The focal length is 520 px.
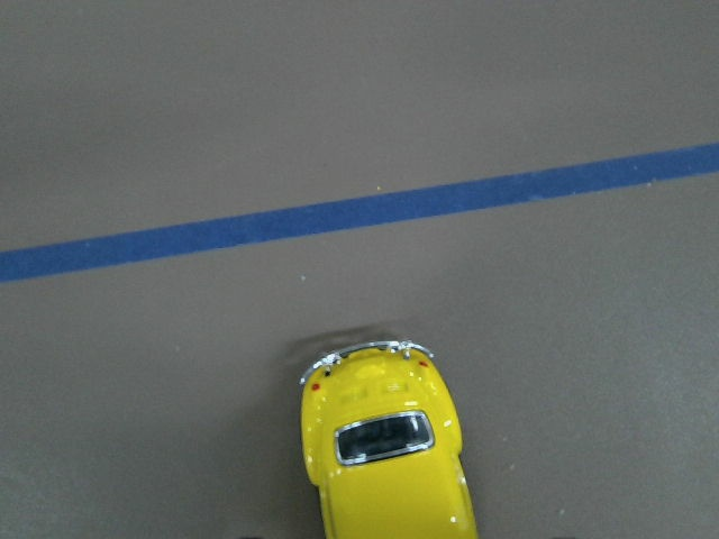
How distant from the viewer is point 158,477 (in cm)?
16.7

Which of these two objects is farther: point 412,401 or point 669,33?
point 669,33

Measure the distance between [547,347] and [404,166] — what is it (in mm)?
77

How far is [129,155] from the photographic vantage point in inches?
6.79

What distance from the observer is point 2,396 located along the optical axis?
0.167m

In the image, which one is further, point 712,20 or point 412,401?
point 712,20

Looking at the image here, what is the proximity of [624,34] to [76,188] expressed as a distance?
0.193m

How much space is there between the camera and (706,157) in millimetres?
176

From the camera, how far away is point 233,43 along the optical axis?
17.5 centimetres

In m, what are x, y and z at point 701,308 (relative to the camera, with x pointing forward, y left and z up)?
(0.174, -0.115, -0.014)

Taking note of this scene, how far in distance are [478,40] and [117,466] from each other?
0.607 ft

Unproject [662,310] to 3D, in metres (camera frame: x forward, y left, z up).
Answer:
(0.173, -0.101, -0.014)

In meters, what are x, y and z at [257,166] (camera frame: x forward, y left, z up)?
(0.173, 0.034, 0.034)

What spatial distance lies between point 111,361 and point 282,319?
0.187 ft

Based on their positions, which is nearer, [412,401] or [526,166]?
[412,401]

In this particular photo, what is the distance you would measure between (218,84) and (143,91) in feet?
0.083

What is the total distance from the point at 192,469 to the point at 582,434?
0.419ft

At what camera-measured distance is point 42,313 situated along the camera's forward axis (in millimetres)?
169

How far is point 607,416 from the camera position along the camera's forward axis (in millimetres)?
171

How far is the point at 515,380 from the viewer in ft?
0.561

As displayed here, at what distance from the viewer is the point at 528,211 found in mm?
174
